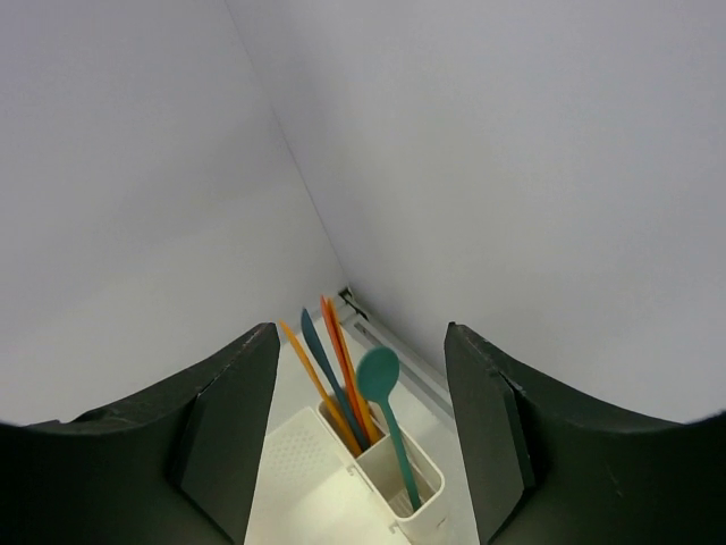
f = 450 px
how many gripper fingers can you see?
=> there are two gripper fingers.
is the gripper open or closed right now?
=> open
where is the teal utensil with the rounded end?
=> in the white utensil holder
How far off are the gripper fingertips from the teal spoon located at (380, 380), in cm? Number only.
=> 20.7
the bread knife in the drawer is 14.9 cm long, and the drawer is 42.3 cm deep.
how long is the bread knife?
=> 14.9 cm
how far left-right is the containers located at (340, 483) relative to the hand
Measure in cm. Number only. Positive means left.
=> +1.9
